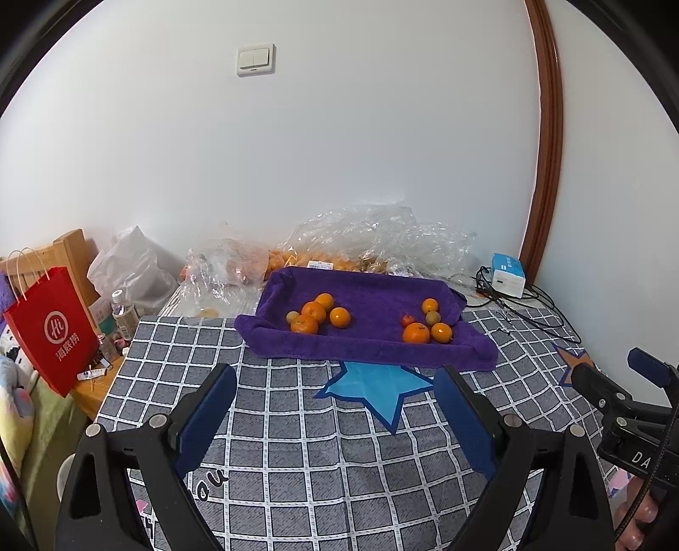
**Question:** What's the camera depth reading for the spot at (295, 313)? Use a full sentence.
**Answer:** The spot at (295, 313) is at a depth of 42.2 cm.

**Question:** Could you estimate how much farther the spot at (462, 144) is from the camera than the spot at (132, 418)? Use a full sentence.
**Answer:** How much farther the spot at (462, 144) is than the spot at (132, 418) from the camera: 29.1 cm.

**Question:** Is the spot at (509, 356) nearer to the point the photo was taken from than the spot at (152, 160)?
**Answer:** Yep.

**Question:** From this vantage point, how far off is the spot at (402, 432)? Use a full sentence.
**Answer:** The spot at (402, 432) appears at a camera distance of 26.8 cm.

